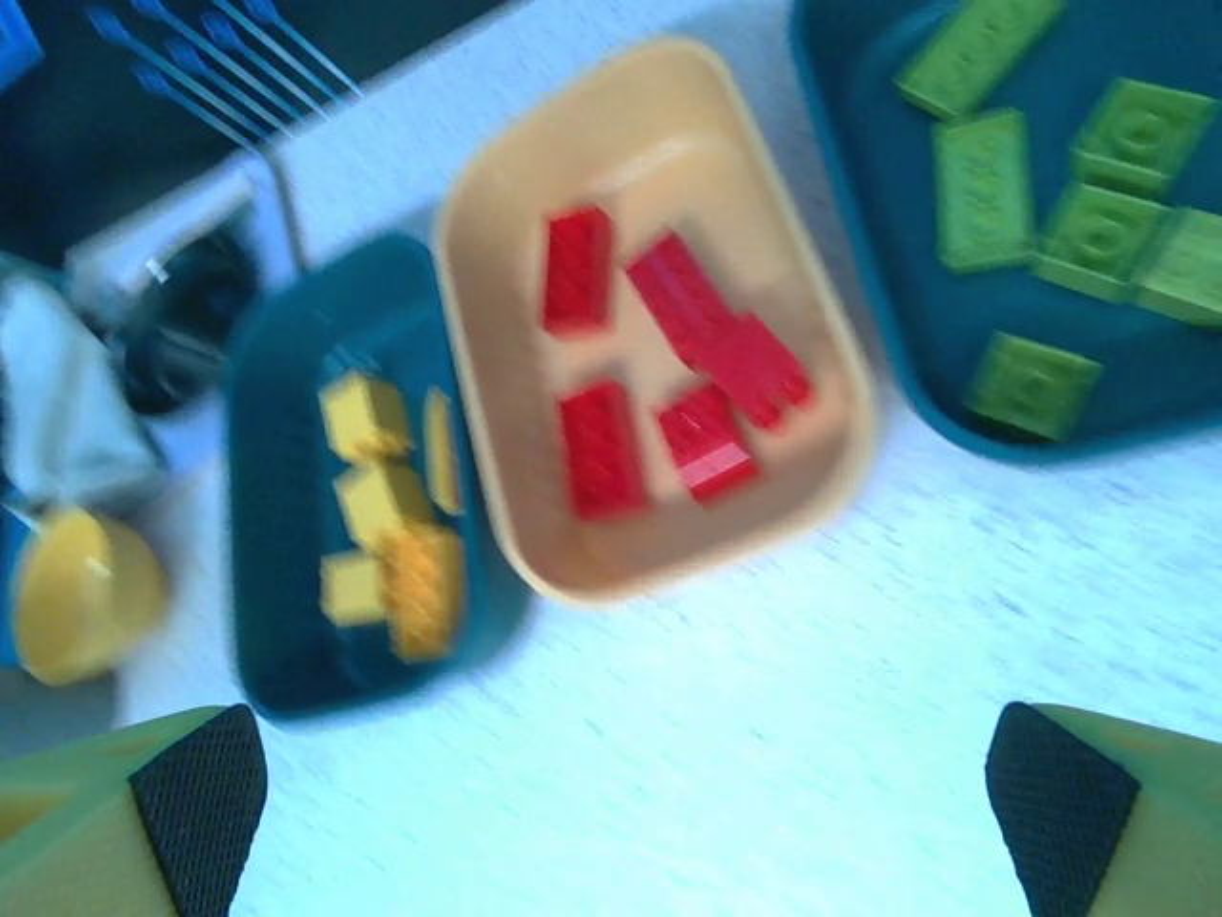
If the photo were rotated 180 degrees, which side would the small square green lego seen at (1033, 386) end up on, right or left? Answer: Left.
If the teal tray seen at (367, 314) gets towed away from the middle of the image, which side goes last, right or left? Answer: Right.
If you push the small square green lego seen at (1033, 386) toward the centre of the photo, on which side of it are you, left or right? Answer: Right.
